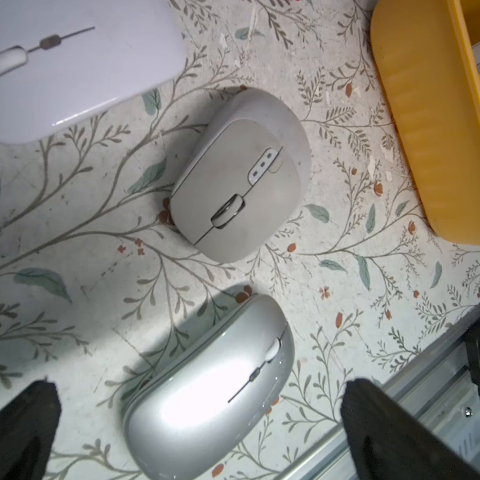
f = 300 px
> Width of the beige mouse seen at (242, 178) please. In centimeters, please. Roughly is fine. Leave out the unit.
6
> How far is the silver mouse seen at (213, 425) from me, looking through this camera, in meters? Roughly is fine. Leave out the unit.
0.15
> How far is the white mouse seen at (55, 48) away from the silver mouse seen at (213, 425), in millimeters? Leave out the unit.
179
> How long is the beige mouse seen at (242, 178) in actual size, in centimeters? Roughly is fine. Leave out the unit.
9
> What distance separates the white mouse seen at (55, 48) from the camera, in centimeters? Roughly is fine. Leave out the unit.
12
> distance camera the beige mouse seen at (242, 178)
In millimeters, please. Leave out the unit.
152
